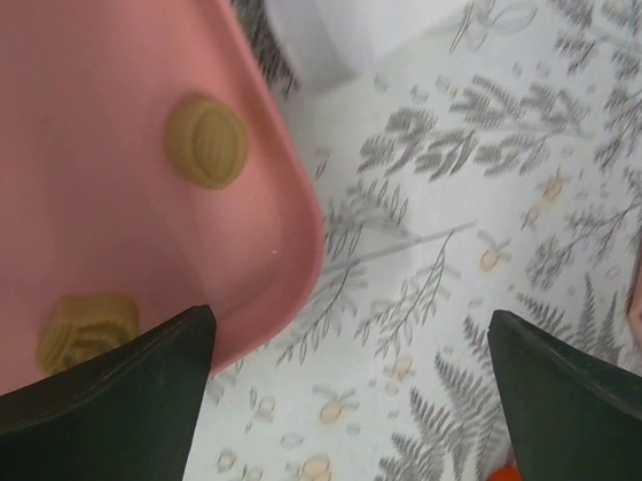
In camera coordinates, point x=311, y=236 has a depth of 15 cm.
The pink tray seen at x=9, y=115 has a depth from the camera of 12 cm.
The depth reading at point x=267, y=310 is 15 cm.
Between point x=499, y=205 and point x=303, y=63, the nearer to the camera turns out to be point x=303, y=63.
